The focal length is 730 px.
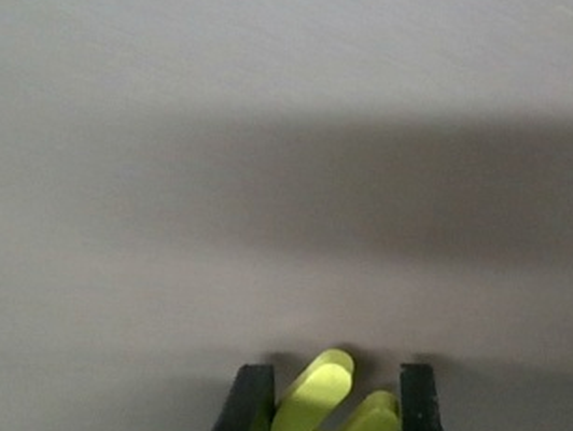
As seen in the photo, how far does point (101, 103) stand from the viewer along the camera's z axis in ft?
0.549

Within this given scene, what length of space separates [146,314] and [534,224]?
0.303 ft

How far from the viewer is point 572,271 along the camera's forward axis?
158 millimetres

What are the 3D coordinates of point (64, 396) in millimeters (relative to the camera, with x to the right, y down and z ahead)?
(-53, 43, 188)

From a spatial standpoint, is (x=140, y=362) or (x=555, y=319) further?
(x=140, y=362)

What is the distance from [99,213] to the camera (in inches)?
6.87

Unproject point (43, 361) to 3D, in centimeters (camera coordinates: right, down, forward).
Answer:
(-5.7, 3.4, 18.7)

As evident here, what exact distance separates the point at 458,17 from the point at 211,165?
2.51 inches

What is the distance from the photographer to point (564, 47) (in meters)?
0.146

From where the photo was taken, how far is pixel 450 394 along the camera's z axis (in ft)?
0.560

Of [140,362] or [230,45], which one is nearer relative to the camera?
[230,45]

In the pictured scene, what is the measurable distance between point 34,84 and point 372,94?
0.077 metres

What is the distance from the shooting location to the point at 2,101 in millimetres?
171

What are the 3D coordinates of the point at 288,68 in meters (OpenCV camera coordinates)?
(0.001, -0.032, 0.158)

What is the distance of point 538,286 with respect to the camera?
0.160 meters

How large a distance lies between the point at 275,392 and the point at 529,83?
0.304 feet

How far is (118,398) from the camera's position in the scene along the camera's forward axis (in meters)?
0.186

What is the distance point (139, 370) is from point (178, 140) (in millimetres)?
57

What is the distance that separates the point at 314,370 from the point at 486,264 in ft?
0.146

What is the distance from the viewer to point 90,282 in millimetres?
179
